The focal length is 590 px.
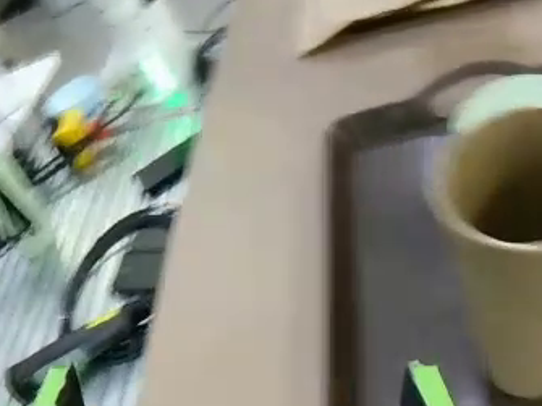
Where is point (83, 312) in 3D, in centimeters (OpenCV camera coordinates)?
(-24.6, 14.5, 73.5)

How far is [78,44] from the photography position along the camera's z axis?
11.716 ft

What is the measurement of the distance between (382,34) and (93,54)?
9.821 feet

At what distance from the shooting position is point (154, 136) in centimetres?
97.7

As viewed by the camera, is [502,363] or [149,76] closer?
[502,363]

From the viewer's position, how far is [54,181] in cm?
100.0

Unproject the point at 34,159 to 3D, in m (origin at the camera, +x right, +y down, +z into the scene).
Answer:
(-0.420, -0.079, 0.987)

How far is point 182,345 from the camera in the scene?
454 mm

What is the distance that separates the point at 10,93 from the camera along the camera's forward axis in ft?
4.025

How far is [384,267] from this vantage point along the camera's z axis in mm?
429

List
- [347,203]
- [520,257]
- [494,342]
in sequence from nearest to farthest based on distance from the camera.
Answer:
[520,257]
[494,342]
[347,203]

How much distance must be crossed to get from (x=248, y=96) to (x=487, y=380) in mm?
444

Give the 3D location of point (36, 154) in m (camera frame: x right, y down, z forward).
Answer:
(-0.430, -0.091, 1.018)

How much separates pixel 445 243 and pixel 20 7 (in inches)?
215.28

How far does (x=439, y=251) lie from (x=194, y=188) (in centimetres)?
26.9

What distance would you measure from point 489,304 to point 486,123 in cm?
8.4

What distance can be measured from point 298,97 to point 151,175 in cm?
32.8

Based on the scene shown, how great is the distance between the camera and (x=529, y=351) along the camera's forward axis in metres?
0.269

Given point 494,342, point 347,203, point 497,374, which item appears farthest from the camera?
point 347,203

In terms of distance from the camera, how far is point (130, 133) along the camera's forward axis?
1.013m

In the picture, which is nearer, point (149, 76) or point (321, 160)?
point (321, 160)

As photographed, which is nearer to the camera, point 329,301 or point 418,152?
point 329,301

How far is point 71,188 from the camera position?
0.960m
